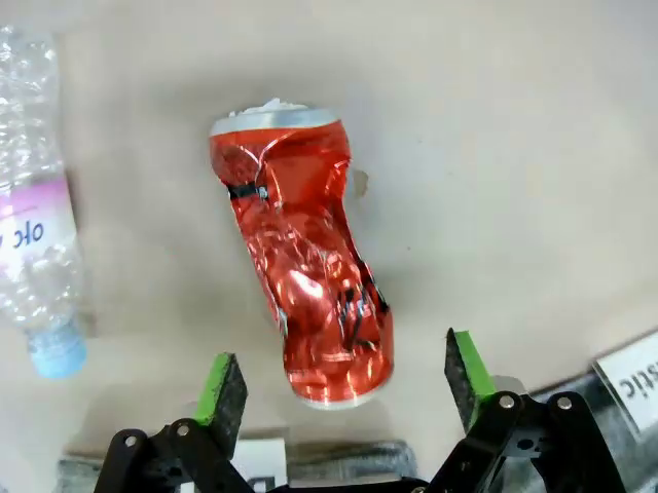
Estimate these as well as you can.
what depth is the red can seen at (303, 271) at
Somewhere near 14.6 cm.
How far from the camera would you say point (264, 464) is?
Somewhere near 19.3 cm.
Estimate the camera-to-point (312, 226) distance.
It's 14.3 cm away.
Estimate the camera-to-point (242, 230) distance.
The camera is 15.2 cm from point (242, 230).
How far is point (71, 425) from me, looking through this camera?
Point (71, 425) sits about 19.8 cm away.
